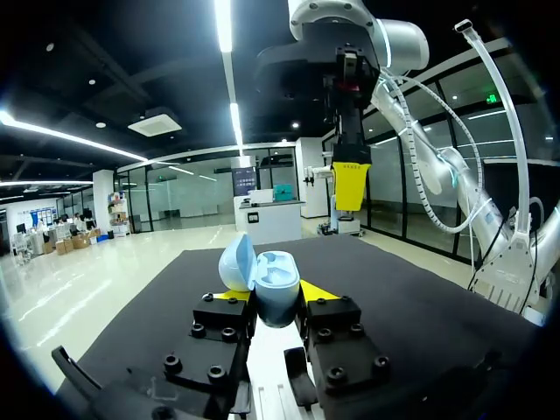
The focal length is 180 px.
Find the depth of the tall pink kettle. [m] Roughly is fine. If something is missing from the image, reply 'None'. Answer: None
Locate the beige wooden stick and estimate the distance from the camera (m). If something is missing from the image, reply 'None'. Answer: None
